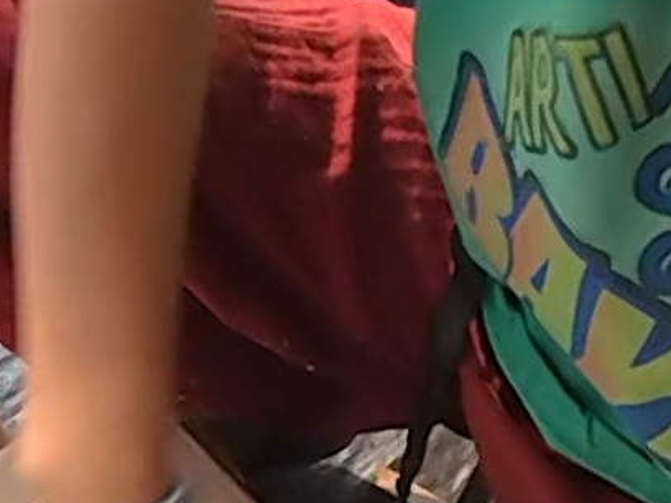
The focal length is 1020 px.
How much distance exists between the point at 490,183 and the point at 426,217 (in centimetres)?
15.5

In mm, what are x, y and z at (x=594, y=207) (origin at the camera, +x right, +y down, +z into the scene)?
(65, -11, 264)

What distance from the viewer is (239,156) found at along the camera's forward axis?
43.5cm

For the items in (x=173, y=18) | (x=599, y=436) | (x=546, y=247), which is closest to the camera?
(x=546, y=247)

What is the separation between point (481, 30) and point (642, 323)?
92 millimetres

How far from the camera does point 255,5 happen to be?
0.442m

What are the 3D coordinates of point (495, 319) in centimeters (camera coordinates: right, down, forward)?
(6.4, 2.7, 42.1)

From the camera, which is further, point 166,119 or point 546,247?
point 166,119

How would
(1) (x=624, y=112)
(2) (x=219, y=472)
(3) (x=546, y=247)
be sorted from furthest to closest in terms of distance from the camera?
(2) (x=219, y=472)
(3) (x=546, y=247)
(1) (x=624, y=112)

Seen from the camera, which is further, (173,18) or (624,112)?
(173,18)

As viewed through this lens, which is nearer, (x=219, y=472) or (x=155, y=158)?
(x=155, y=158)

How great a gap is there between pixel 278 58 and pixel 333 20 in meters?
0.039

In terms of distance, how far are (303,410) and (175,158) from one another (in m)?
0.261

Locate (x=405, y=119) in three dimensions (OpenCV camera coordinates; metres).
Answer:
(0.031, -0.059, 0.456)

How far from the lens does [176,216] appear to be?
0.336m

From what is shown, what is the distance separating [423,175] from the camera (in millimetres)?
459

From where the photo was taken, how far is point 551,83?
25.6 cm

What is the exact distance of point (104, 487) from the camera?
12.65 inches

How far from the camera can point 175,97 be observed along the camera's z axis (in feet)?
1.072

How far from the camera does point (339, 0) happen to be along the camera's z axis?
0.466m

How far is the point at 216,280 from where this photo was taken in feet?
1.492

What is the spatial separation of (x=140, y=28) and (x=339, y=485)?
51.7 cm
